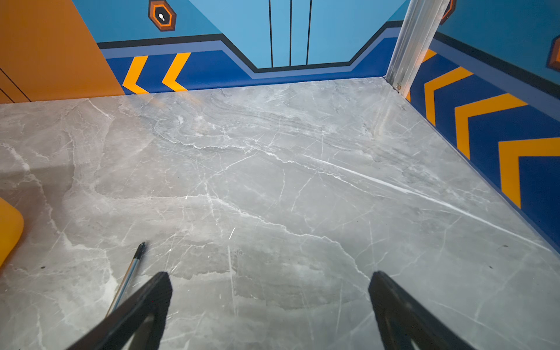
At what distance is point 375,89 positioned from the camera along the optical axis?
35.4 centimetres

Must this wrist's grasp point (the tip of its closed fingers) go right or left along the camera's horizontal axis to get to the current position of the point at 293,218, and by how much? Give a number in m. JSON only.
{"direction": "right", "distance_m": 0.019}

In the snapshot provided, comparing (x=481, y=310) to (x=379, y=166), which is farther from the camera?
(x=379, y=166)

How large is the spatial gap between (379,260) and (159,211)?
218 mm

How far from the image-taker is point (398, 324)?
81mm

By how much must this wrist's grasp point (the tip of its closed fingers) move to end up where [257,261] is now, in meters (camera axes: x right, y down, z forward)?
(-0.014, 0.023, 0.077)

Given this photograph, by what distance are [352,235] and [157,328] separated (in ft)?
0.517

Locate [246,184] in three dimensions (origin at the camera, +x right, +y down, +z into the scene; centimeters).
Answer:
(-3.3, 1.5, 22.7)

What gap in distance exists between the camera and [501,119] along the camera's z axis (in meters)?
0.253

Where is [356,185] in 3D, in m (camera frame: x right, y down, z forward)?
(0.091, 0.016, 0.219)

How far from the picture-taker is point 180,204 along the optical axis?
21.4cm

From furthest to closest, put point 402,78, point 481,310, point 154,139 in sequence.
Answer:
point 402,78 → point 154,139 → point 481,310

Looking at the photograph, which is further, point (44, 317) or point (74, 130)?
point (74, 130)

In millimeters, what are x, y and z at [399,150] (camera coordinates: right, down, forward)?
(160, -24, 252)

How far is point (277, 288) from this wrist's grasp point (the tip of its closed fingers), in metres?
0.073

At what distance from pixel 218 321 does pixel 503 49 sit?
420mm

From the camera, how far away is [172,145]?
0.280 m

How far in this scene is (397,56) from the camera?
1.277 ft

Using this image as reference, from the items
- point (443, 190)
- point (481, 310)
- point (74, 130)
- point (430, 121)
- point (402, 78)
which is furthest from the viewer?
point (402, 78)

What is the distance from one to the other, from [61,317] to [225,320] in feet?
0.420

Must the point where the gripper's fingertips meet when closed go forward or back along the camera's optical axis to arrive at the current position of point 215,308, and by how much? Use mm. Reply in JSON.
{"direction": "forward", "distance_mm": 55}

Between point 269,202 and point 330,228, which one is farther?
point 269,202

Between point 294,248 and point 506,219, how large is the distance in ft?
0.661

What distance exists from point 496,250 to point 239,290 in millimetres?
220

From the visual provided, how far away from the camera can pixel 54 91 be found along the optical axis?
403 mm

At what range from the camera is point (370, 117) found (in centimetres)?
30.1

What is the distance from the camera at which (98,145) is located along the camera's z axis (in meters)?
0.287
